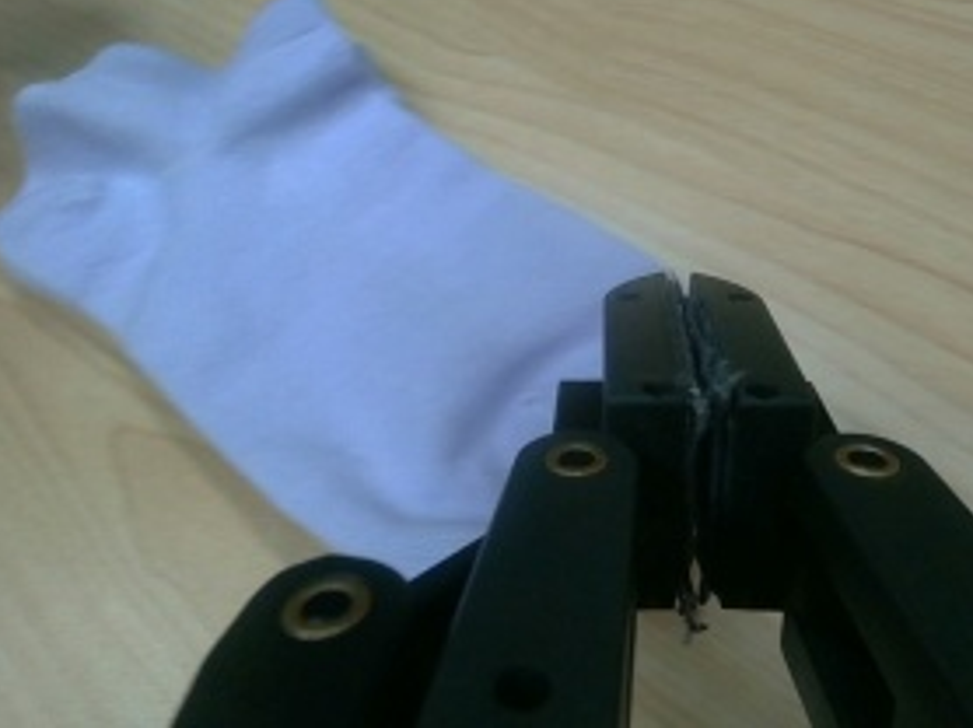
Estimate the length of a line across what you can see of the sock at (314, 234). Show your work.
True span ≈ 8.8 cm
Endpoints: (178, 405), (412, 112)
Span in pixels = sqrt((412 - 178)^2 + (405 - 112)^2) = 375 px
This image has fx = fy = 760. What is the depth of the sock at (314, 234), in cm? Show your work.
Depth = focal length * true span / span in pixels = 760 * 8.8 / 375 = 17.8 cm
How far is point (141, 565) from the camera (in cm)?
14.2
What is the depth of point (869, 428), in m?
0.143
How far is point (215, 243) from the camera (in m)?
0.178
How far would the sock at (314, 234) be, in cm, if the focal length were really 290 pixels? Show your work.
Depth = focal length * true span / span in pixels = 290 * 8.8 / 375 = 6.8 cm
